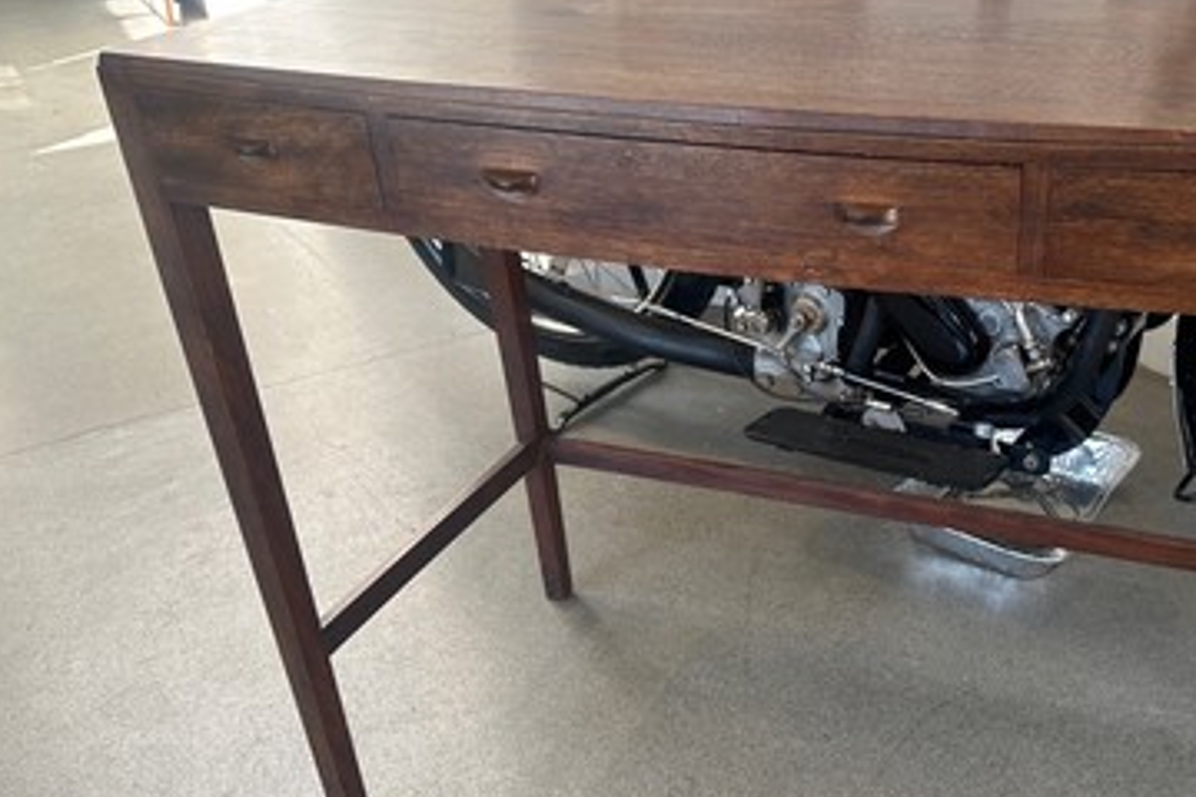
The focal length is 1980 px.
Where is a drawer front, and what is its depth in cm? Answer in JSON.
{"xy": [705, 207], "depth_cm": 139.7}
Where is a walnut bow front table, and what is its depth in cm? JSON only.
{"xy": [878, 204], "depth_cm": 135.3}
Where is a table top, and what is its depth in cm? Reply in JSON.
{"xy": [892, 54], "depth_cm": 147.7}
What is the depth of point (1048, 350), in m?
2.032
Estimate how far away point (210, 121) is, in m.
1.502
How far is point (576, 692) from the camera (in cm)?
208.8
